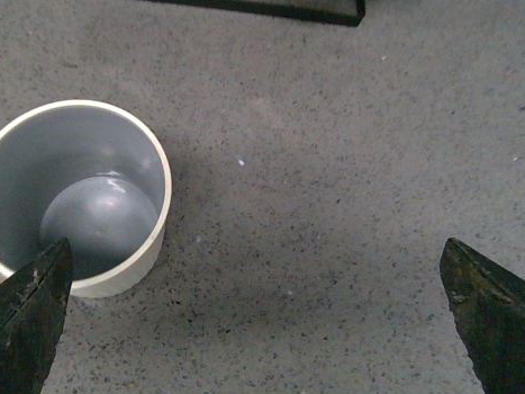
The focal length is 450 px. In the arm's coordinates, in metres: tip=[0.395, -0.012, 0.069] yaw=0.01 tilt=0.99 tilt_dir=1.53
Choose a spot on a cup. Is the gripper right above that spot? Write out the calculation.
Cup: at (74, 171)
Spot straight below the gripper: (201, 324)
Error right in the image ≈ -0.078 m
Error up in the image ≈ 0.081 m
Image right, in the arm's axes = (cos(yaw), sin(yaw)) = (cos(0.01), sin(0.01)) = (1.000, 0.010)
Image up, in the arm's axes = (-sin(yaw), cos(yaw)) = (-0.010, 1.000)
Move = error right × image right + error up × image up = -0.078 × (1.000, 0.010) + 0.081 × (-0.010, 1.000) = (-0.079, 0.080) m
Target = tip + move = (0.395, -0.012) + (-0.079, 0.080) = (0.316, 0.068) m
Distance to move = √((-0.079)² + 0.080²) = 0.112 m
Lined up (within 0.02 m)? 0.112 ≥ 0.02, so no
